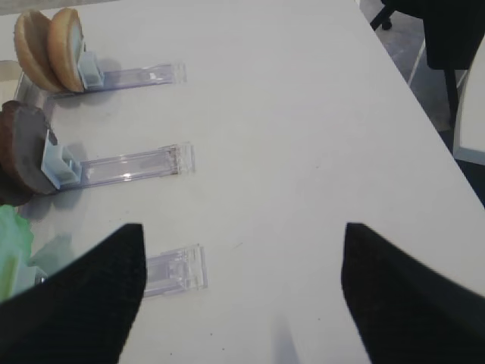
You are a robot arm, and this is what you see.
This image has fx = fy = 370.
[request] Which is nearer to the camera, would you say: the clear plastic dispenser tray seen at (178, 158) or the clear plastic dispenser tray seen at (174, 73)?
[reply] The clear plastic dispenser tray seen at (178, 158)
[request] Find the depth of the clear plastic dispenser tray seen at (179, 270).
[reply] 328 mm
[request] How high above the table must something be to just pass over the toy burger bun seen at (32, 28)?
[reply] 103 mm
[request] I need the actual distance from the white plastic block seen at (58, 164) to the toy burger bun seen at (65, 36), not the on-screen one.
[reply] 142 mm
